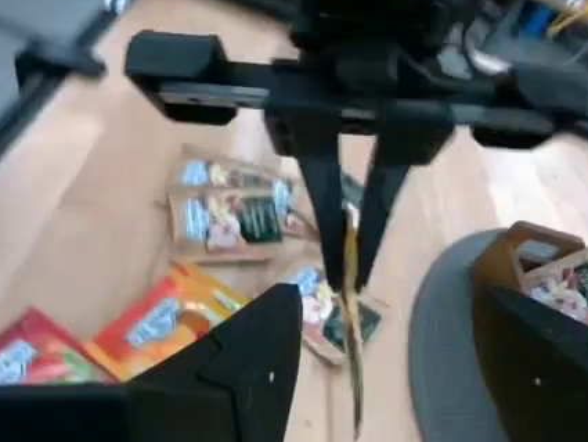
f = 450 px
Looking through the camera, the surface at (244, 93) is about 18.1 centimeters away.
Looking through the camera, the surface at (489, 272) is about 34.8 centimeters away.
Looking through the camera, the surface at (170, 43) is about 17.0 centimeters away.
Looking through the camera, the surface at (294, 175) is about 38.8 centimeters away.
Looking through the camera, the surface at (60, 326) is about 24.5 centimeters away.
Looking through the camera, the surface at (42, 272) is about 26.5 centimeters away.
